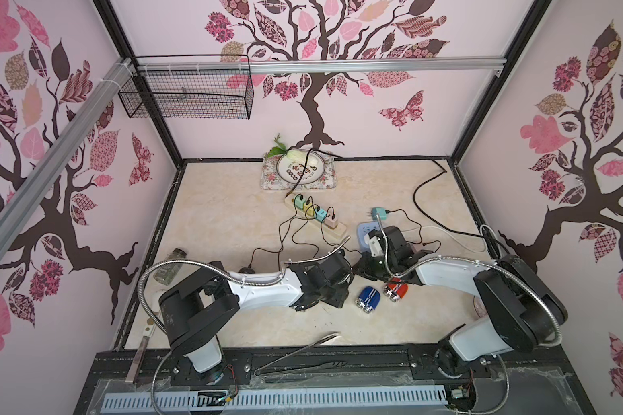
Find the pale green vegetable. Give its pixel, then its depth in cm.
(295, 155), 118.7 cm
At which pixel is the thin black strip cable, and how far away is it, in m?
(313, 150), 1.233 m
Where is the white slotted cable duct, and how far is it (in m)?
(210, 400), 0.736 m
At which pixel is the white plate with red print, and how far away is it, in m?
(290, 170), 1.182 m
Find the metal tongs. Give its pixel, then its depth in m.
(264, 368), 0.740 m
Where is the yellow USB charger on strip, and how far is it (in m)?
(309, 212), 0.992 m
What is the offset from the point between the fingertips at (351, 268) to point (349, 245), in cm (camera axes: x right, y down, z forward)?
0.4, -5.8, 7.0
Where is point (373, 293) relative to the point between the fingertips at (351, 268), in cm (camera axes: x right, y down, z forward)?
5.4, 5.4, -6.7
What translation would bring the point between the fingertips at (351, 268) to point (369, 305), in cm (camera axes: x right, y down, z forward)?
3.8, 7.9, -8.6
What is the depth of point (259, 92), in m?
1.034
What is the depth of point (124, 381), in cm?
72.4
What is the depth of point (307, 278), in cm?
63.1
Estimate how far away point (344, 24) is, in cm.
86.7
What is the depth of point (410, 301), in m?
0.861
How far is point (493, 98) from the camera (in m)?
1.024
